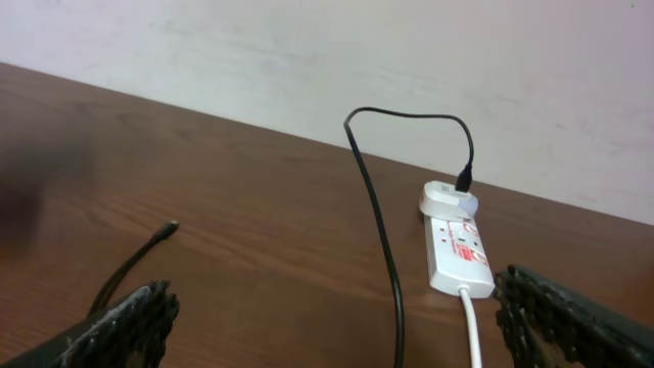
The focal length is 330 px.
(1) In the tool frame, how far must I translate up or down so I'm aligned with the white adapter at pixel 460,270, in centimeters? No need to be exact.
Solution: Down by 15cm
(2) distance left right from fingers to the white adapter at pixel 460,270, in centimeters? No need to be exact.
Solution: Right by 14cm
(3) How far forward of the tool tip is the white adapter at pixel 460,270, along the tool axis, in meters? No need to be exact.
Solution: 0.20m
